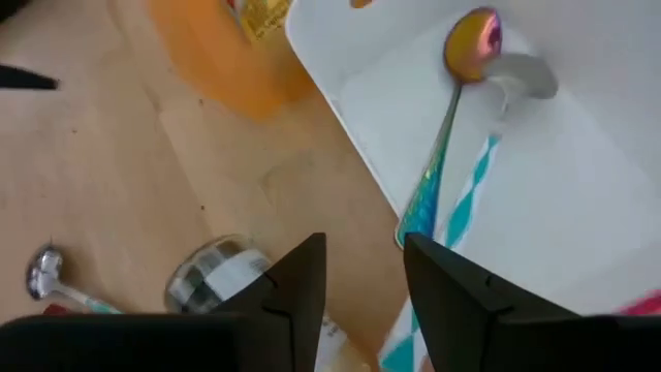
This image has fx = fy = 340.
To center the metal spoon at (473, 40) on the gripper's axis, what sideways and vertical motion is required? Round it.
It's 7 cm to the right and 7 cm up in the gripper's frame.

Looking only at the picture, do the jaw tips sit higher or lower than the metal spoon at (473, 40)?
In the picture, the jaw tips appear lower than the metal spoon at (473, 40).

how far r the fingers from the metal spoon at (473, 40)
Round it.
Distance is 16 cm.

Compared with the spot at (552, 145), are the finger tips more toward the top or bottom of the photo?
The finger tips are nearer the bottom of the photo than the spot at (552, 145).

